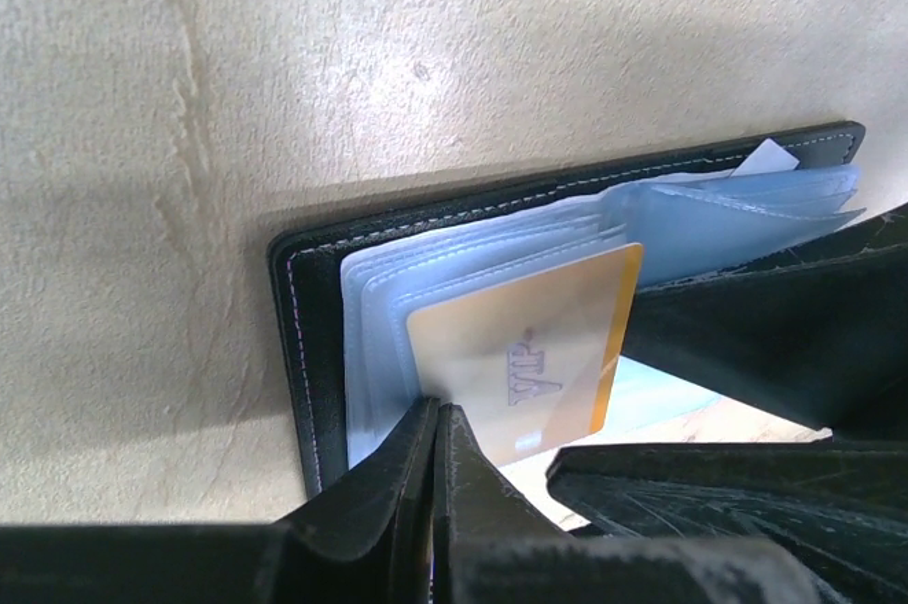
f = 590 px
Should the card holder @ column 308, row 251 go down or up in the frame in order to reach the tan card? Answer: down
The tan card: which way does the card holder @ column 308, row 251 have to move to get there, right or left? Answer: right
